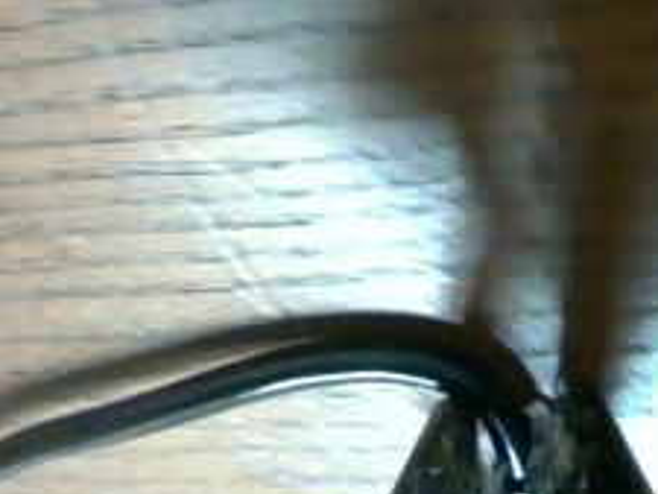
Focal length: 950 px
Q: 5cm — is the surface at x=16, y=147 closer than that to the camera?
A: Nope.
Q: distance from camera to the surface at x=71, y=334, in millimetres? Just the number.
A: 107
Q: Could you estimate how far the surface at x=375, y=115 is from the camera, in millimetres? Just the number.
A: 75
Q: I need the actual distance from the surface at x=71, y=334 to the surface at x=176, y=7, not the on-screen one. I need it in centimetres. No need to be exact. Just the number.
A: 5
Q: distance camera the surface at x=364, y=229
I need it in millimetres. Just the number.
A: 84
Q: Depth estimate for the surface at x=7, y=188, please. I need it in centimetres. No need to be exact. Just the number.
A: 9
